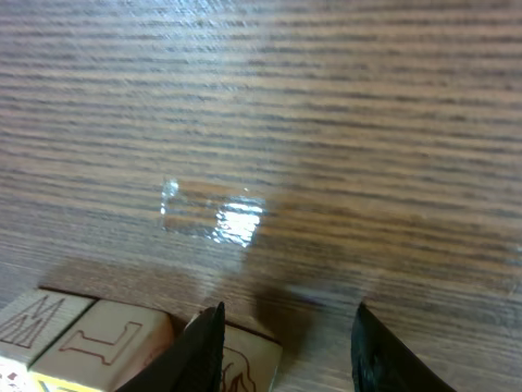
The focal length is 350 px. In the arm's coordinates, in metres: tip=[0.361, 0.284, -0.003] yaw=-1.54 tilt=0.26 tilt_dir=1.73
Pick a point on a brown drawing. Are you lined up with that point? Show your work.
Brown drawing: pixel (10, 332)
Where the gripper would land: (294, 306)
Error right in the picture: about -0.090 m
Error up in the picture: about -0.017 m
Picture right, in the arm's axes = (cos(yaw), sin(yaw)) = (cos(-1.54), sin(-1.54)) = (0.031, -1.000)
Picture up, in the arm's axes = (-sin(yaw), cos(yaw)) = (1.000, 0.031)
Move = error right * picture right + error up * picture up = -0.090 * (0.031, -1.000) + (-0.017) * (1.000, 0.031) = (-0.020, 0.089) m
New position = tip + move = (0.361, 0.284) + (-0.020, 0.089) = (0.341, 0.373) m
Distance to move = sqrt((-0.020)^2 + 0.089^2) = 0.091 m
Lined up (within 0.02 m)? 0.091 >= 0.02, so no
